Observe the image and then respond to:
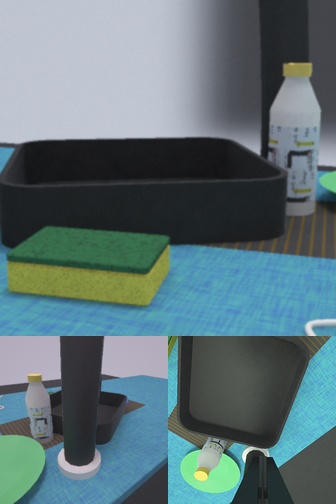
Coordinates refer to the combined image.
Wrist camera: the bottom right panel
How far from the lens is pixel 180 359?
13.46 inches

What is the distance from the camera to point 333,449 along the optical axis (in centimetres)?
145.8

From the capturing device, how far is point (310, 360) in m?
0.38

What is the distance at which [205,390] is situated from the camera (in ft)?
1.40

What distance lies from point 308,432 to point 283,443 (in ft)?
0.28

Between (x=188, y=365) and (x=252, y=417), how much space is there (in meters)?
0.21

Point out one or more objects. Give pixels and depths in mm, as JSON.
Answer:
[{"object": "bin", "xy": [238, 382], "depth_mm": 412}, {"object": "plate", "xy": [216, 477], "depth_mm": 574}, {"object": "bottle", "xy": [209, 457], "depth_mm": 372}]

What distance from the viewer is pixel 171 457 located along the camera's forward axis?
0.55 meters

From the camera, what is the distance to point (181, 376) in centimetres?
36.4

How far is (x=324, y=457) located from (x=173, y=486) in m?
1.39

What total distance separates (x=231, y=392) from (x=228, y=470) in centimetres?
29.3

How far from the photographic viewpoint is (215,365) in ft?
1.30

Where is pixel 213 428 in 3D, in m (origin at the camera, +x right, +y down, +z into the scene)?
(-0.110, 0.025, 0.456)

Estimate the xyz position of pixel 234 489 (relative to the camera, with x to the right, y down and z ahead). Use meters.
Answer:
(-0.067, 0.276, 0.604)

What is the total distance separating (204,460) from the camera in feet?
1.20
